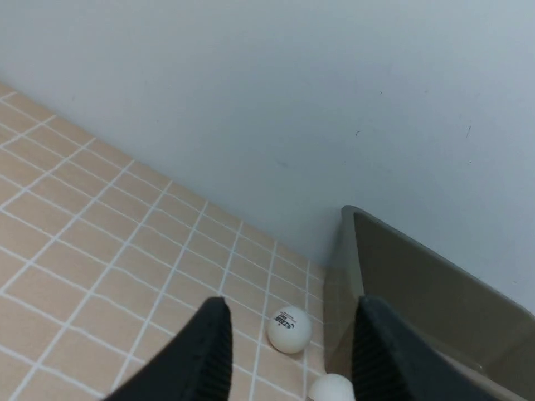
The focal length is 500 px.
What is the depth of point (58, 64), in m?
0.56
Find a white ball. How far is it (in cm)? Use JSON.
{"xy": [290, 332], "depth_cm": 42.9}
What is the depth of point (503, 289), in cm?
62.1
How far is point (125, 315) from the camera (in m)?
0.38
